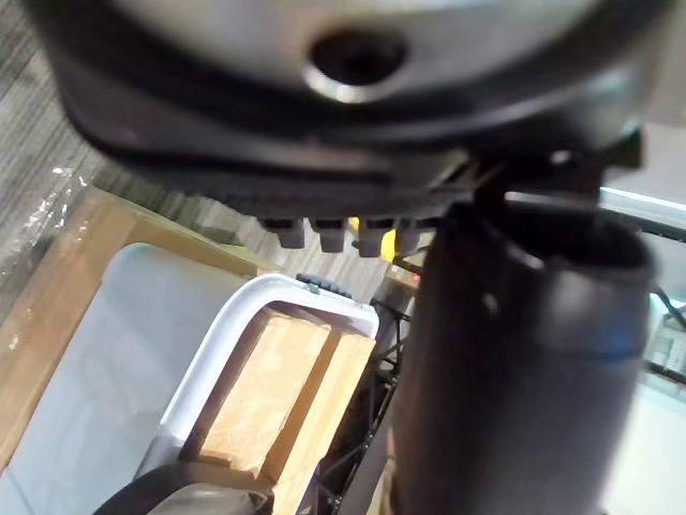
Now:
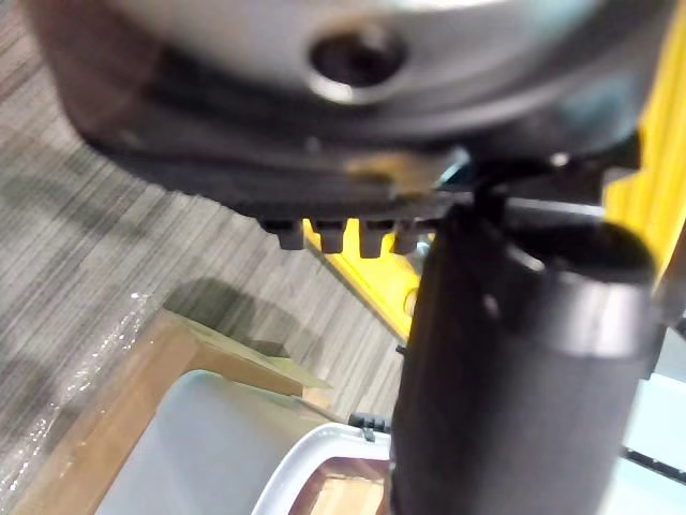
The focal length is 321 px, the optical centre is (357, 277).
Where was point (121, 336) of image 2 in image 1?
[50, 213]
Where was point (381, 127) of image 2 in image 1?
moved
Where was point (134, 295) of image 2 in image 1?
[56, 170]
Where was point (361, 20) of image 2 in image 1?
moved
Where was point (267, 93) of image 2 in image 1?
on the gripper
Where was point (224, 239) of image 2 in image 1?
hidden
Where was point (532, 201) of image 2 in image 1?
moved
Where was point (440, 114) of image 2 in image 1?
moved
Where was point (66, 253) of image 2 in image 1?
out of view
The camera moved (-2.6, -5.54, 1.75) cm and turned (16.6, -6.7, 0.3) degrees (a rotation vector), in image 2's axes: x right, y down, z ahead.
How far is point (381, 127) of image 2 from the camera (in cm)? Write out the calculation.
Same point in image 1: it moved, so can't triangulate
Depth by eye ~ 4.6 cm
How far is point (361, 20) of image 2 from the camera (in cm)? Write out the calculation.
Same point in image 1: it moved, so can't triangulate
Depth by eye ~ 3.7 cm
